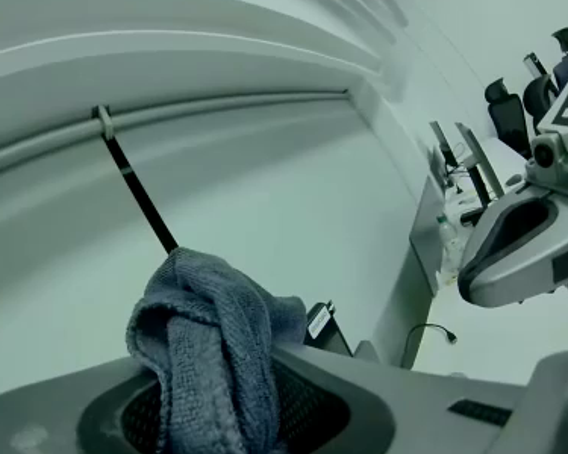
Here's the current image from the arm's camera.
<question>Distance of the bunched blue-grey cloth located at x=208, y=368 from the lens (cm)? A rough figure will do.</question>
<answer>8 cm</answer>
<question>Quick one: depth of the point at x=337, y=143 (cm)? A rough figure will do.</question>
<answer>122 cm</answer>
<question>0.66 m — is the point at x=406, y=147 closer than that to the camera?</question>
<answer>no</answer>
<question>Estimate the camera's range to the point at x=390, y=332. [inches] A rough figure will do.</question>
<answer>37 in</answer>
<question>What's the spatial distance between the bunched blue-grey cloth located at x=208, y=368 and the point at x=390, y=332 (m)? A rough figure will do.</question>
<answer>1.07 m</answer>
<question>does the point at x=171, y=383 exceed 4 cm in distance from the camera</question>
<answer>yes</answer>
